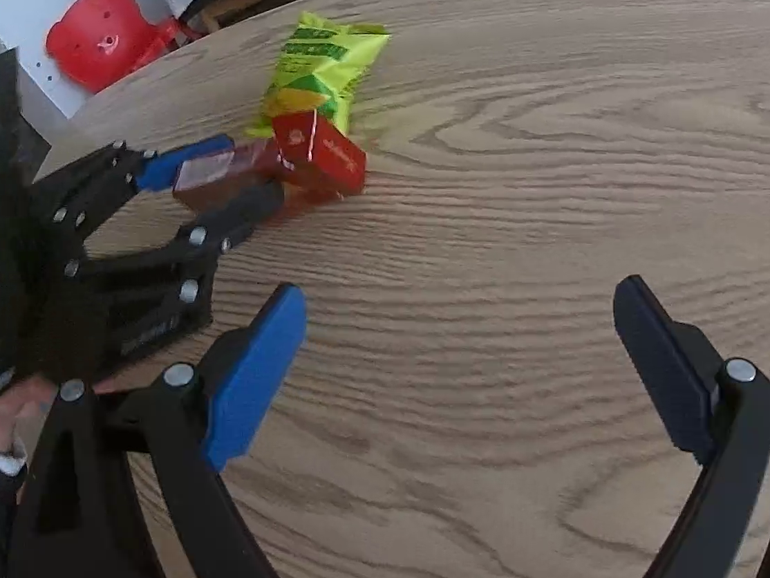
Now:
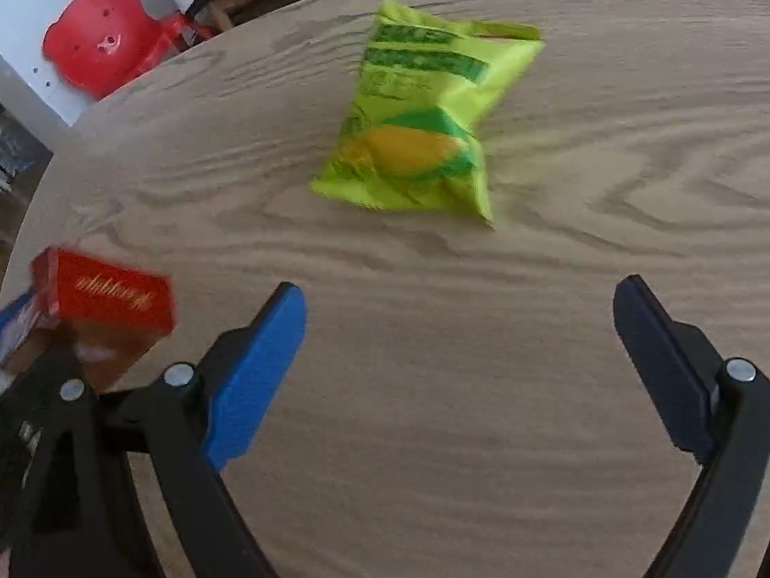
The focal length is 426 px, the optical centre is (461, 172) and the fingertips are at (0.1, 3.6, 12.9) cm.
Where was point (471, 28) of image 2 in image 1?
[350, 29]
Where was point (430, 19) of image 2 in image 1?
[330, 23]
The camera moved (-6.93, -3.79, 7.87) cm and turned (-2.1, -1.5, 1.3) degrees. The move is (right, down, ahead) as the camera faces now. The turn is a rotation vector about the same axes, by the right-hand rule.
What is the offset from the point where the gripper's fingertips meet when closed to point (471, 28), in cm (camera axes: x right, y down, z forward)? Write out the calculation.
In image 1: (350, 29)
Lens distortion: too large to triangulate
Estimated depth ≈ 16.5 cm
Right of the camera ≈ 0.4 cm
Down from the camera ≈ -5.8 cm
From the fingertips = (right, down, depth) - fingertips = (0.4, -5.8, 16.5) - (0.1, 3.6, 12.9) = (0.3, -9.4, 3.6) cm
Would the fingertips close on that exact spot? no
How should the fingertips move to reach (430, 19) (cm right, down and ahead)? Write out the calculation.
In image 1: (330, 23)
Lens distortion: too large to triangulate
Estimated depth ≈ 17.4 cm
Right of the camera ≈ -1.4 cm
Down from the camera ≈ -6.6 cm
From the fingertips = (right, down, depth) - fingertips = (-1.4, -6.6, 17.4) - (0.1, 3.6, 12.9) = (-1.5, -10.2, 4.5) cm
Would the fingertips close on that exact spot? no
